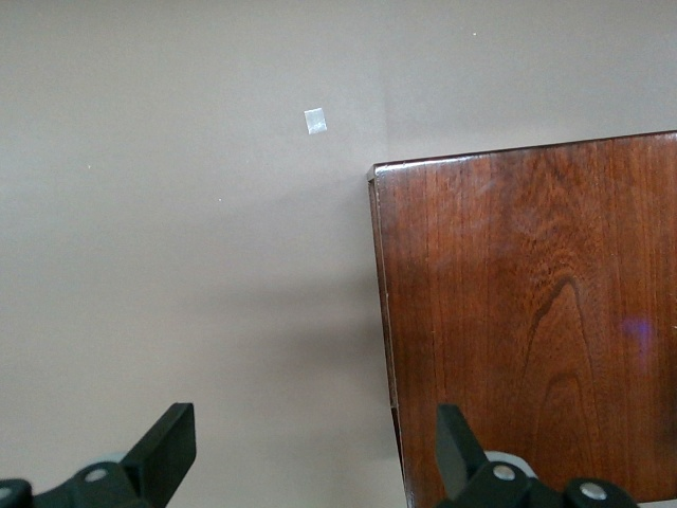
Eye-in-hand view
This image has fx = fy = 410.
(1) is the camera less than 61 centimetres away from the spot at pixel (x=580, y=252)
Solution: Yep.
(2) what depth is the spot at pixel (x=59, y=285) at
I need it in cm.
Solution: 57.8 centimetres.
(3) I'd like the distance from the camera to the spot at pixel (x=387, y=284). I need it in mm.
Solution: 356 millimetres.
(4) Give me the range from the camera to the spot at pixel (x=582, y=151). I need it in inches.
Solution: 13.3 inches.
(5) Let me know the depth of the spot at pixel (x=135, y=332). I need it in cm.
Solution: 58.8 centimetres.
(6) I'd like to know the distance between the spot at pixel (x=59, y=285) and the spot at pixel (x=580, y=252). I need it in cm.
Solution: 64.9 centimetres.
